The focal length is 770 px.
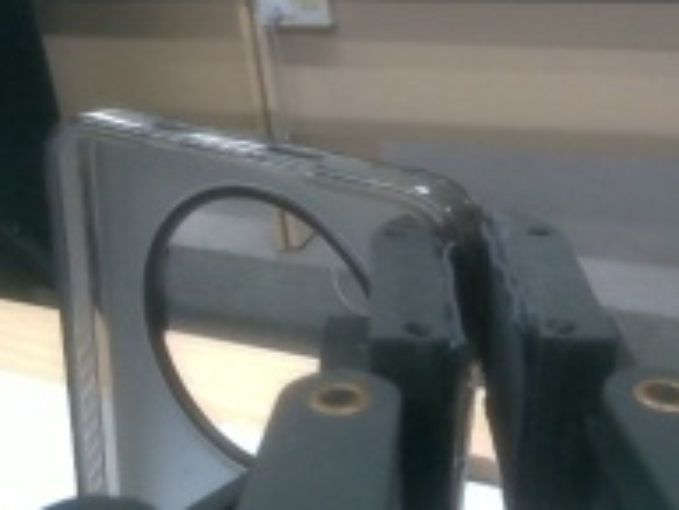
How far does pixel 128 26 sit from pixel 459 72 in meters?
0.856

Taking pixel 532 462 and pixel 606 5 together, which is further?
pixel 606 5

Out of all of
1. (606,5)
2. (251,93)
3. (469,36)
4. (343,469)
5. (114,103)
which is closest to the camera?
(343,469)

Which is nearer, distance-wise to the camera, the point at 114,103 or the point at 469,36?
the point at 469,36

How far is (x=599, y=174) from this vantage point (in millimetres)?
2267

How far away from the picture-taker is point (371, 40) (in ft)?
5.460

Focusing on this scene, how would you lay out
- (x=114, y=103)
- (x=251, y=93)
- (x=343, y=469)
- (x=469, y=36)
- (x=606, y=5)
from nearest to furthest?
(x=343, y=469) → (x=606, y=5) → (x=469, y=36) → (x=251, y=93) → (x=114, y=103)

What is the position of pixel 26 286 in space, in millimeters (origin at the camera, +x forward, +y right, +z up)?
(1694, -669, -66)

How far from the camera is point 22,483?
447mm

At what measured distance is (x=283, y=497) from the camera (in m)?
0.060

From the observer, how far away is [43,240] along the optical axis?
1635 mm

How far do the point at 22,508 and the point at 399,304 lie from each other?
41.0cm

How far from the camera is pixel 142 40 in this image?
192.1 cm

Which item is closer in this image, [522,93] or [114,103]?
[522,93]

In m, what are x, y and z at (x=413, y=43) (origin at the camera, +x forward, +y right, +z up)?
(1.622, 0.161, 0.455)

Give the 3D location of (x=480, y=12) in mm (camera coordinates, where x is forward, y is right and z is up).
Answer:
(1519, 287, 494)

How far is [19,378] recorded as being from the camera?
1.770 ft

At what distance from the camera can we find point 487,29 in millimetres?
1532

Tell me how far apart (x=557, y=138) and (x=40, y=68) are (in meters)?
1.027

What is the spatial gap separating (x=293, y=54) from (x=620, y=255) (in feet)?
3.063

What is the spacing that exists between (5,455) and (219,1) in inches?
58.04

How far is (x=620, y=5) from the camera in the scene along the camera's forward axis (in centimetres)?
139.0

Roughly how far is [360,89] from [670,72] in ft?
2.198
